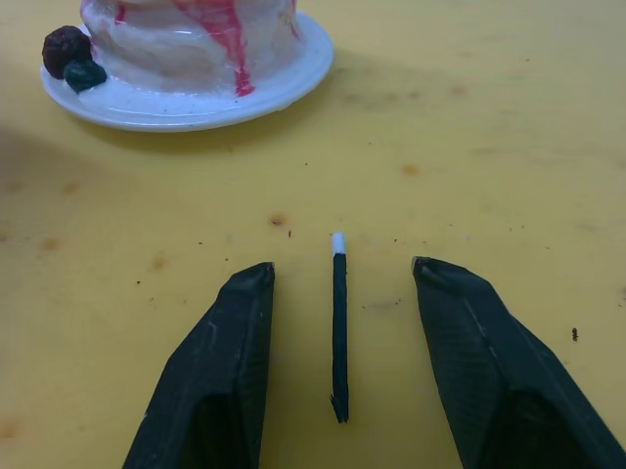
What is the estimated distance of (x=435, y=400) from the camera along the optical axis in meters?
0.083

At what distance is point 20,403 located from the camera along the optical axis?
0.081 meters

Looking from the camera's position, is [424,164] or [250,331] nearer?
[250,331]

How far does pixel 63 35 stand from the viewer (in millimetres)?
146

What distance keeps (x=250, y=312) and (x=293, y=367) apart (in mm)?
22

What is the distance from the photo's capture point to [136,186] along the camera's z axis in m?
0.127

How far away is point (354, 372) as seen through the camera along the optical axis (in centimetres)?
8.7

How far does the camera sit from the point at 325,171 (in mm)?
133

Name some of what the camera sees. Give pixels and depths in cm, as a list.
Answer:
- match (339, 323): 9.5 cm

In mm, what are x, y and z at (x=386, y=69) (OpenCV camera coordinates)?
(35, -78, 183)

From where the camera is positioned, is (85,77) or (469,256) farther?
(85,77)

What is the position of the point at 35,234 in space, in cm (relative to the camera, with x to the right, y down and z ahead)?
(-8.3, 0.1, 11.2)

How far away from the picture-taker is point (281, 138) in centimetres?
14.6

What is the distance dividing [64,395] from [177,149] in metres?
0.089

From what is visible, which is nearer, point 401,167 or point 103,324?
point 103,324

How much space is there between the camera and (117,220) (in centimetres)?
11.6

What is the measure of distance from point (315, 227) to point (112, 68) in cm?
10.2

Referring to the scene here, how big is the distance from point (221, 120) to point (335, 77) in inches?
2.74
